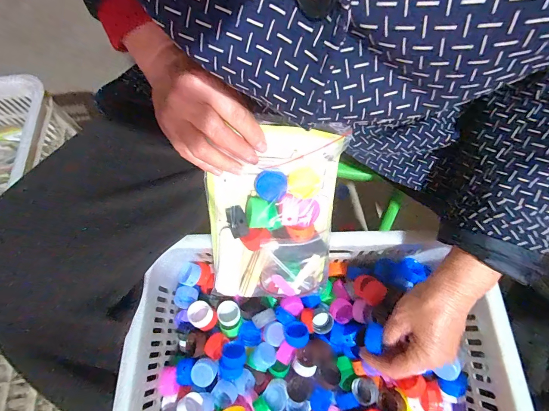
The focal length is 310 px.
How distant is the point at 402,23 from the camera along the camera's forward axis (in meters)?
0.148

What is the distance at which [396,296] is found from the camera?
43.3cm

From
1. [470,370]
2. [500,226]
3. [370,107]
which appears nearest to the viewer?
[370,107]

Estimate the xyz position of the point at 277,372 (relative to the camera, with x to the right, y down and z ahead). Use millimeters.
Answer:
(5, 237, 444)

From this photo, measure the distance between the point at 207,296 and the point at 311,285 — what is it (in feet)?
0.540

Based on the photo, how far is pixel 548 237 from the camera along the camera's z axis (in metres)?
0.270

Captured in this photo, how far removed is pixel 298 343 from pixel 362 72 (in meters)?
0.357

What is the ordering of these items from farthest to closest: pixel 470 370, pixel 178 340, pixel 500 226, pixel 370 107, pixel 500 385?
1. pixel 178 340
2. pixel 470 370
3. pixel 500 385
4. pixel 500 226
5. pixel 370 107

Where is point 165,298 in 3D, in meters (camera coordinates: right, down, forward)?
(-0.152, 0.130, 0.438)

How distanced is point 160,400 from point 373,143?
0.402 metres

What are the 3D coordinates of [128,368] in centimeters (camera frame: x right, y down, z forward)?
(-15.9, 17.8, 34.3)

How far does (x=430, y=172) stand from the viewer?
355 mm

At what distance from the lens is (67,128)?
560mm

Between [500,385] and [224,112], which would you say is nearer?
[224,112]

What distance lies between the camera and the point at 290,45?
170mm

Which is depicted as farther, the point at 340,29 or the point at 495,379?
the point at 495,379

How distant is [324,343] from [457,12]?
429mm

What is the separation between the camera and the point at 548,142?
25.6 cm

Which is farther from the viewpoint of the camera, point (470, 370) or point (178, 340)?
point (178, 340)

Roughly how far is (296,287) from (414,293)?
13.4cm

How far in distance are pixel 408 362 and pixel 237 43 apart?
322mm

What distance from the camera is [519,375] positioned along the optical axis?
318mm

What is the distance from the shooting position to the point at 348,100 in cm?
19.2
